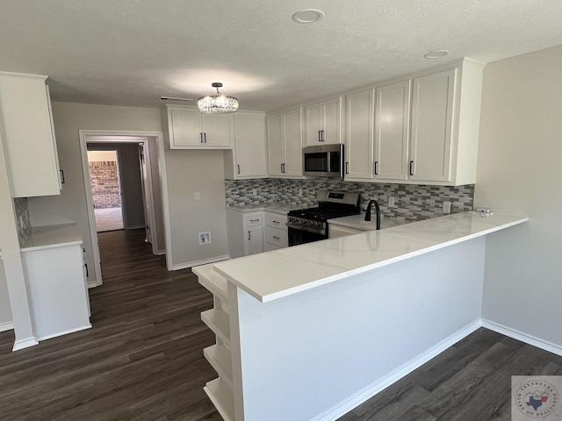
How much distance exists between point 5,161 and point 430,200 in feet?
12.5

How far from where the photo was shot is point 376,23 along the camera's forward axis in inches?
70.9

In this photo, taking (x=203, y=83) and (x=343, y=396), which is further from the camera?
(x=203, y=83)

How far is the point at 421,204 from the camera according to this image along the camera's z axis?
3.34 m

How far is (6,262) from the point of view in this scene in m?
2.73

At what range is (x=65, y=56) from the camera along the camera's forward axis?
223cm

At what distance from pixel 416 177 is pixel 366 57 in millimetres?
1165

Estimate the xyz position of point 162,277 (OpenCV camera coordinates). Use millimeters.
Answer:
(-1658, 943, 4520)

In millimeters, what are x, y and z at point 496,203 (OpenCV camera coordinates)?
(1845, -64, 2756)

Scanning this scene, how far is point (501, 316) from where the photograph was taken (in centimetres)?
286

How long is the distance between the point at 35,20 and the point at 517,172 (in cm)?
338

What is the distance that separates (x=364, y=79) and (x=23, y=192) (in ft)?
10.5

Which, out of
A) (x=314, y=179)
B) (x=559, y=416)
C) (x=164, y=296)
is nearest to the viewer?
(x=559, y=416)

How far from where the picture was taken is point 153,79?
2848mm

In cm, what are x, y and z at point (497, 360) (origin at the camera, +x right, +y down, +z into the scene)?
(166, 116, 247)

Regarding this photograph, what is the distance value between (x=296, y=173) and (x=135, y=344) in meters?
2.74

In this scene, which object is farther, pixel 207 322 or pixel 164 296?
pixel 164 296

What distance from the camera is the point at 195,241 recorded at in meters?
4.96

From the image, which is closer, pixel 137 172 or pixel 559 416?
pixel 559 416

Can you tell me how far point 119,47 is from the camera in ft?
6.81

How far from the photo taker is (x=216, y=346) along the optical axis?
7.05ft

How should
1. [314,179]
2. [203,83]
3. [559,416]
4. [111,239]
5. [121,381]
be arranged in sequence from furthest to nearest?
[111,239] > [314,179] > [203,83] > [121,381] > [559,416]

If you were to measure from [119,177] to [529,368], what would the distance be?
8.37 m
